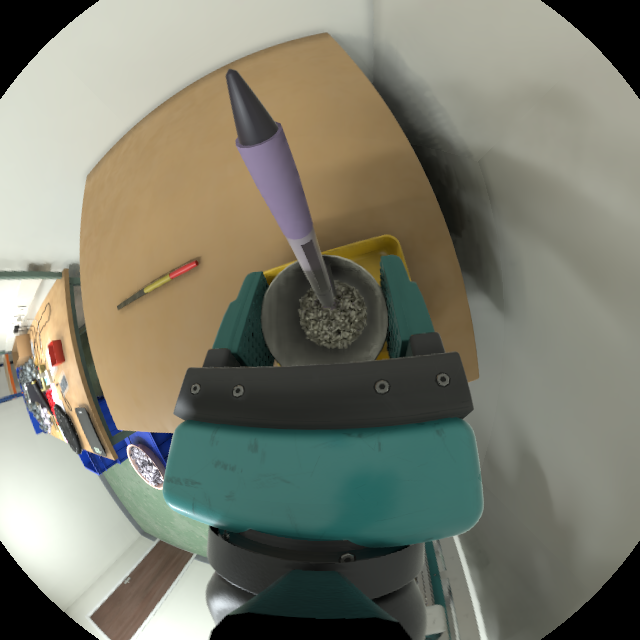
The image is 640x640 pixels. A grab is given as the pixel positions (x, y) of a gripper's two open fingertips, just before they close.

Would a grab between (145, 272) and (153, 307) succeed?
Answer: Yes

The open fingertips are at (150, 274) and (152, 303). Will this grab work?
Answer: Yes

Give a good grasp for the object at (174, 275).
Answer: [[149, 278], [153, 299]]

